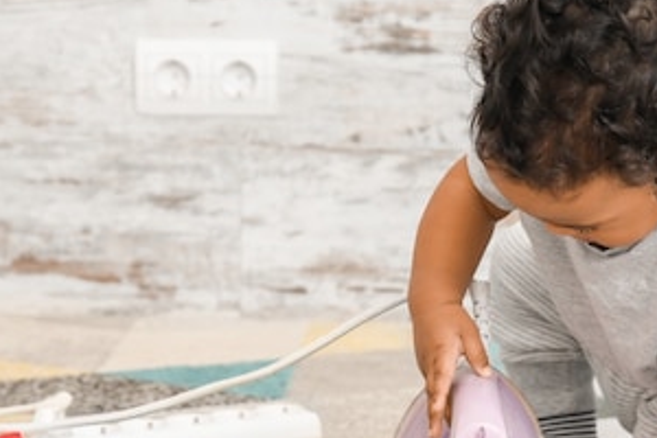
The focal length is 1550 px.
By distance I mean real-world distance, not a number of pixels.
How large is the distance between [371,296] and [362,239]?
0.06 metres

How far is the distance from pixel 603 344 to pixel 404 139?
67 centimetres

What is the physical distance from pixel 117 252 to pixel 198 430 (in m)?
0.57

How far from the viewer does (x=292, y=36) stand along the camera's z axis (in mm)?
1649

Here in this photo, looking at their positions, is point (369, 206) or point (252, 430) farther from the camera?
point (369, 206)

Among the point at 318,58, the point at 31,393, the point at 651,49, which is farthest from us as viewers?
the point at 318,58

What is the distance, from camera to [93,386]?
1413 mm

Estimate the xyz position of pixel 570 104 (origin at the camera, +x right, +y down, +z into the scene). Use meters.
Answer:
(0.13, -0.06, 0.80)

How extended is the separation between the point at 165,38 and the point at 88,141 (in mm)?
137

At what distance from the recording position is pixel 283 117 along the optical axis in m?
1.66

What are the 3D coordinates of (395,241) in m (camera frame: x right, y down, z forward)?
(0.07, 0.02, 1.68)

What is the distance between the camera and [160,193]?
1678mm

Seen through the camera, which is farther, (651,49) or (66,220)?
(66,220)

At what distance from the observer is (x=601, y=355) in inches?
41.0

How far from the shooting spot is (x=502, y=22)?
0.85 meters

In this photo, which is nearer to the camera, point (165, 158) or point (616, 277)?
point (616, 277)

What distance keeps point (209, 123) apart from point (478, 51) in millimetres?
812

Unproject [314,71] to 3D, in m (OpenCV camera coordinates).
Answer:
(-0.01, -0.16, 1.65)

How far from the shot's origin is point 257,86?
1651mm

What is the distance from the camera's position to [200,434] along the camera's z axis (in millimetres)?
1159

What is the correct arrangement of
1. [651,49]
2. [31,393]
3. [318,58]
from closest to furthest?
[651,49]
[31,393]
[318,58]

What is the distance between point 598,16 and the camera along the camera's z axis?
813 millimetres

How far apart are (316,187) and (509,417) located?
76 centimetres
